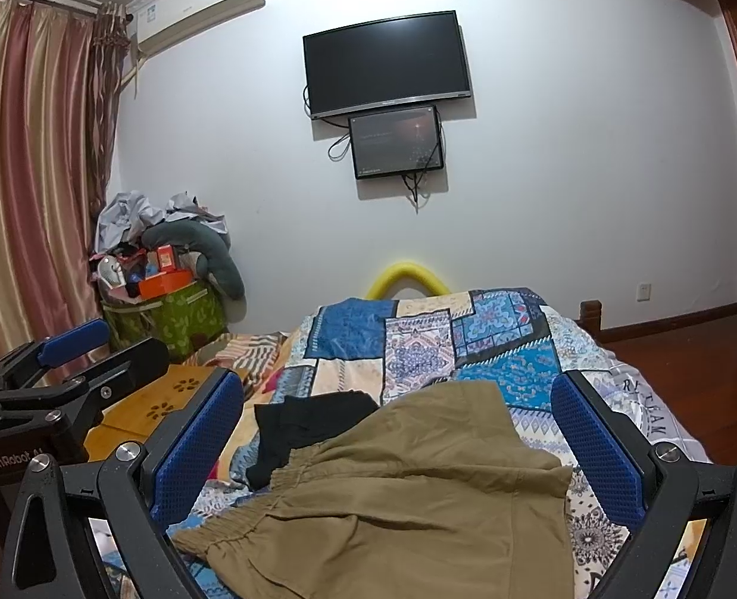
**The point at (115, 225) from the point at (602, 285), distance?
Options: 490 cm | 264 cm**
264 cm

**How far away from the viewer does the point at (602, 285) sit?
Options: 325 cm | 158 cm | 37 cm | 77 cm**
158 cm

**which is deeper the point at (440, 126) or the point at (115, 225)
Options: the point at (115, 225) | the point at (440, 126)**
the point at (115, 225)

**Estimate how far from the lens the point at (406, 147) is.
Options: 296 cm | 148 cm | 74 cm | 37 cm**
148 cm

**What distance is the point at (692, 331) from the camera at?
Options: 75 cm | 149 cm | 294 cm | 38 cm**
149 cm

**Work out how far the point at (179, 215) is from the camera's viewpoint.
Options: 167 cm | 308 cm | 90 cm**
167 cm

**What's the depth to the point at (421, 137)?
Options: 291 cm | 37 cm | 73 cm | 146 cm**
146 cm

